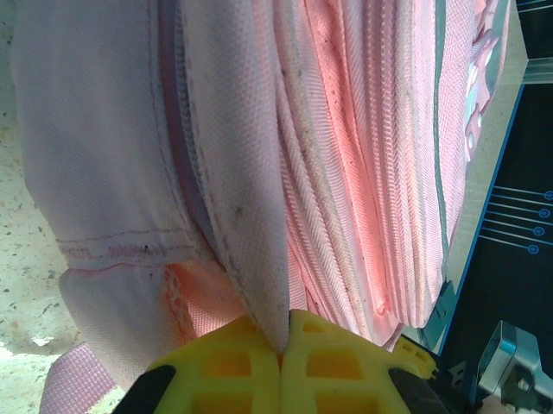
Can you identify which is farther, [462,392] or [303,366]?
[462,392]

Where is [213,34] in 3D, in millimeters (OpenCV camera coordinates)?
(-11, -31, 60)

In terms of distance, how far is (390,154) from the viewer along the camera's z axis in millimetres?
101

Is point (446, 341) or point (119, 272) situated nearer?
point (119, 272)

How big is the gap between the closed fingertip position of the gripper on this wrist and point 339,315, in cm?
3.0

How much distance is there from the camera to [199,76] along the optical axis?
63mm

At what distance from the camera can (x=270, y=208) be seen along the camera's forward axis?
6.8 cm

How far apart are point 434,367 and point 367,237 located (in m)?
0.210

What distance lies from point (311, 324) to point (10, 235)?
0.138m

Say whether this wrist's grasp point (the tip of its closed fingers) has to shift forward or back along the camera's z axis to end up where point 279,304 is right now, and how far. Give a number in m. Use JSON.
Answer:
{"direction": "back", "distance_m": 0.020}

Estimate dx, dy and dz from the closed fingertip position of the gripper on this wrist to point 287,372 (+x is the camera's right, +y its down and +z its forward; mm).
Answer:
(1, -4, -32)

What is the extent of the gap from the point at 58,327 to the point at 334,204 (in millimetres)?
154

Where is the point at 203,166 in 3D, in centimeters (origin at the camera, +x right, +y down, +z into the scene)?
(-1.5, -0.8, 6.9)

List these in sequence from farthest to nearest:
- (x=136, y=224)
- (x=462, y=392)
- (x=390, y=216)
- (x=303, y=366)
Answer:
(x=462, y=392) → (x=390, y=216) → (x=136, y=224) → (x=303, y=366)

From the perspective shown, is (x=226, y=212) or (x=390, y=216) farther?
(x=390, y=216)

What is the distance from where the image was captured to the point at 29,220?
0.146 m

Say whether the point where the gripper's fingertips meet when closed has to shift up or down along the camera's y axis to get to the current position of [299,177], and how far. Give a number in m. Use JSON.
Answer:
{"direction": "up", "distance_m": 0.042}

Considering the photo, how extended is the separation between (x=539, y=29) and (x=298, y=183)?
77.4 cm

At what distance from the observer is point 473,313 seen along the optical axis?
0.694 meters

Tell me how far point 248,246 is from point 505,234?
78.2 cm

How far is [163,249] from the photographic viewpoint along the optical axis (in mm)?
85

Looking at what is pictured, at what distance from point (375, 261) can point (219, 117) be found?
0.279 ft

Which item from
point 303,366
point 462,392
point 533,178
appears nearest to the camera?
point 303,366

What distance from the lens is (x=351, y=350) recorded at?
0.226 ft

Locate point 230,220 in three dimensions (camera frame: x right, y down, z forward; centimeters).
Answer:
(-1.0, 0.3, 7.0)

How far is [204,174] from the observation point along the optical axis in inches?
2.74

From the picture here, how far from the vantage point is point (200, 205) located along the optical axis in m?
0.078
